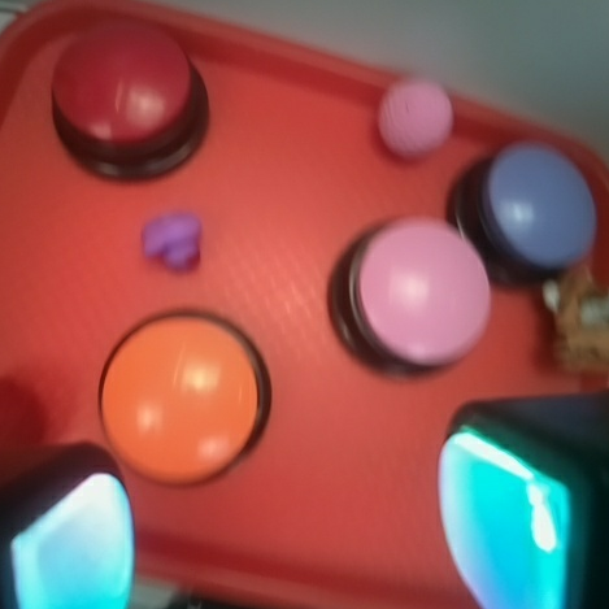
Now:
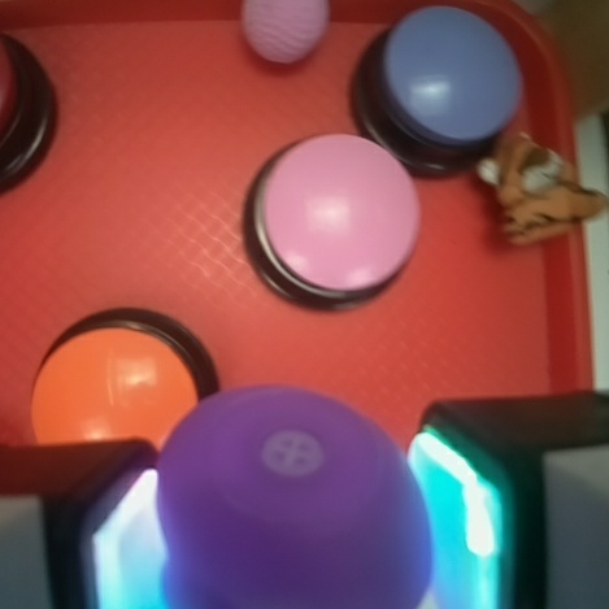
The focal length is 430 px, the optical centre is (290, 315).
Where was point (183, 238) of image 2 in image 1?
[276, 271]
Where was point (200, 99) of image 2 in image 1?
[325, 163]
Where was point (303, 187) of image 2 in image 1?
[397, 260]
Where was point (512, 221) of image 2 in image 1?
[564, 347]
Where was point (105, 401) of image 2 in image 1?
[173, 387]
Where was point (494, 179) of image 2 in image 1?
[554, 305]
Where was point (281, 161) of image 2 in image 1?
[384, 233]
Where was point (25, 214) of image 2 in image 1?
[150, 208]
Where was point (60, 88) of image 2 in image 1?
[214, 117]
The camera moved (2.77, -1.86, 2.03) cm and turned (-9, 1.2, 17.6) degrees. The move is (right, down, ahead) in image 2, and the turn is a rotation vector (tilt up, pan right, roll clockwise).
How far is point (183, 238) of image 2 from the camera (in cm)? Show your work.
In image 1: (276, 271)
Lens distortion: small
With the camera's turn undone = (276, 271) rotated by (9, -1.2, -17.6) degrees = (243, 210)
Disparity in x = 243 - 183 = 60 px
Pixels from centre = 243 - 290 = -47 px
Depth = (focal length * move right - pixels from centre * move ahead) / disparity = (430 * 2.77 - (-47) * 2.03) / 60 = (1191.1 - (-95.41)) / 60 = 1286.51 / 60 = 21.4 cm
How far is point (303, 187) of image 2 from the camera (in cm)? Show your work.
In image 1: (397, 260)
Lens distortion: small
With the camera's turn undone = (397, 260) rotated by (9, -1.2, -17.6) degrees = (359, 161)
Disparity in x = 359 - 303 = 56 px
Pixels from centre = 359 - 290 = 69 px
Depth = (focal length * move right - pixels from centre * move ahead) / disparity = (430 * 2.77 - 69 * 2.03) / 56 = (1191.1 - 140.07) / 56 = 1051.03 / 56 = 18.8 cm
